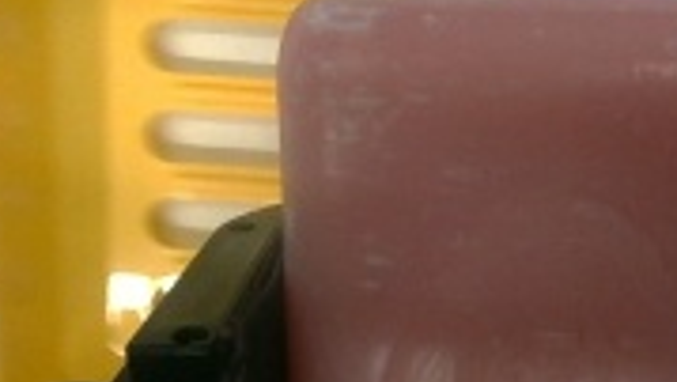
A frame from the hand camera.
is the surface at (x=62, y=304) more distant from the lens than the surface at (x=187, y=319)
Answer yes or no. Answer: yes
I want to know how far the matte pink soap bar at (x=561, y=346) is from the camera. Answer in centimetres. Answer: 6.7cm
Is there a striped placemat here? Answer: No, there isn't one.
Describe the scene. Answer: A large, dull pink block with rounded corners fills most of the right side, with a dark gripper part beside it at the lower left. Behind them is a yellow surface with a column of rounded horizontal slots. The view is close up and somewhat blurry.
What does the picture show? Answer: It shows a close-up of a smooth pink block next to a black gripper part, in front of a yellow slotted surface.
The matte pink soap bar at (x=561, y=346) from the surface at (x=187, y=319), distance, in centimetres? Answer: 3.2cm
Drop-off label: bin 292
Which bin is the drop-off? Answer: The drop-off is bin 292.
How far does the surface at (x=312, y=156) lie from the point of view of this shot, in centimetres? Answer: 6.7cm
